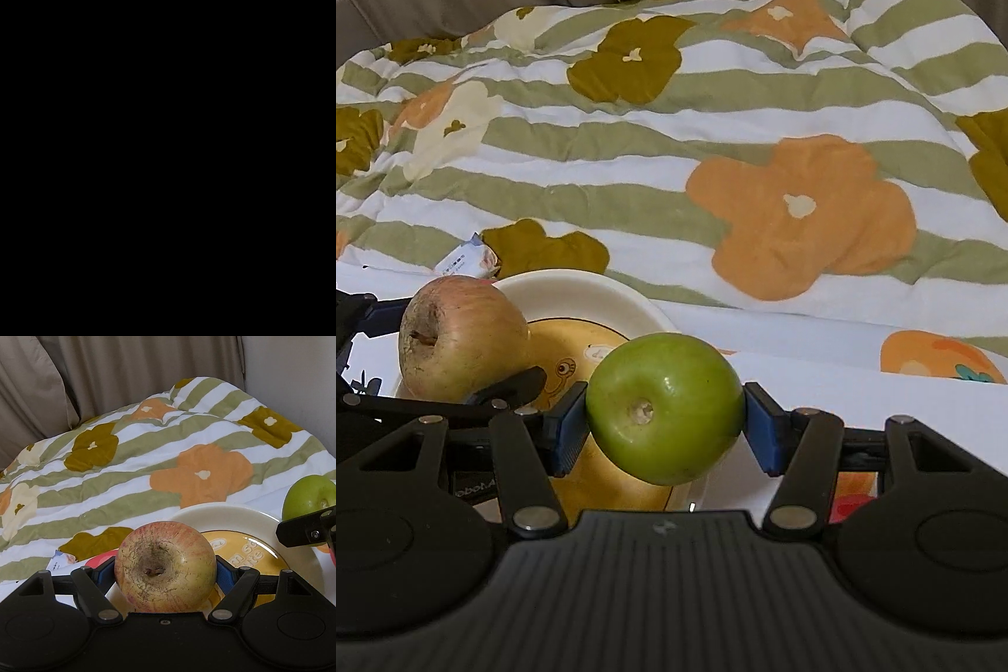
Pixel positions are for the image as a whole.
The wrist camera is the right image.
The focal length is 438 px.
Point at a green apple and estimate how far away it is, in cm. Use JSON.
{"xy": [665, 408], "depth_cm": 11.4}
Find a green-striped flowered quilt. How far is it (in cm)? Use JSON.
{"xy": [714, 162], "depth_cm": 57.3}
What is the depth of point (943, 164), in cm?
45.9
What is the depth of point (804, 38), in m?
0.70
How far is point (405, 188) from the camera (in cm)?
77.5
